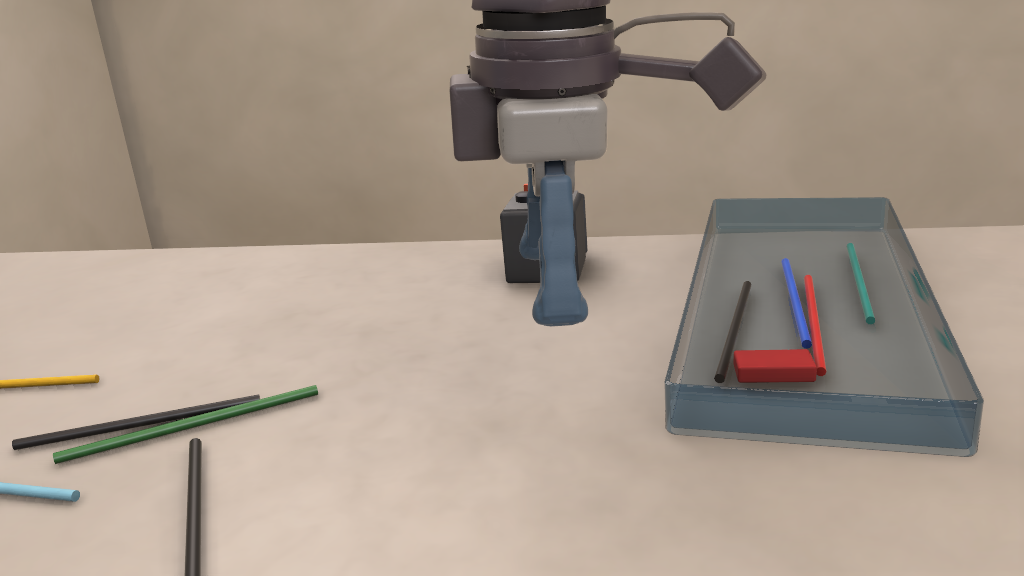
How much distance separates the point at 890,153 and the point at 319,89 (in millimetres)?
1552

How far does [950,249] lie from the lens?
2.506ft

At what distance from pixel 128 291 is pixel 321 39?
5.226ft

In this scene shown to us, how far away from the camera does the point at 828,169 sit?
7.084 ft

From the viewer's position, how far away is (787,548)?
15.52 inches

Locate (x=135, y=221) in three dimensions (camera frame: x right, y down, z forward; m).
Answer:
(-1.138, -0.201, 2.485)

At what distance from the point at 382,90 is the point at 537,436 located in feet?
6.36

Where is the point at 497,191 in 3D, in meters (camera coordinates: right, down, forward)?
(-0.041, -0.275, 2.345)

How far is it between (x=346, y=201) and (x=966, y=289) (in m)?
1.98

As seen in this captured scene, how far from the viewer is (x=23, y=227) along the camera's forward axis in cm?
205.9

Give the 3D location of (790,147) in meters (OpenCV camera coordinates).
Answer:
(0.731, -0.369, 2.157)

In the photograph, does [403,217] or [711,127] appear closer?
[711,127]

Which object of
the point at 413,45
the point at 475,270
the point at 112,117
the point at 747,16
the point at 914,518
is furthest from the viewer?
the point at 112,117

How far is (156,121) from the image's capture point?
8.069 ft

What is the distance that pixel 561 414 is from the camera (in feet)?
1.75

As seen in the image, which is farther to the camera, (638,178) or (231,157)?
(231,157)

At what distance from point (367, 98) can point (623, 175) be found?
75.1 centimetres

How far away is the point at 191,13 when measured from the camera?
2.32 m

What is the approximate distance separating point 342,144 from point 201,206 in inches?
20.41

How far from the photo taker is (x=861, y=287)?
66.7cm

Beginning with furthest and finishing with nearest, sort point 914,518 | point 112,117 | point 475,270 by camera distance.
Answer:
point 112,117, point 475,270, point 914,518

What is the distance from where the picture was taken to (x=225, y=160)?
246.4cm

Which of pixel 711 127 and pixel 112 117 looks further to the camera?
pixel 112 117
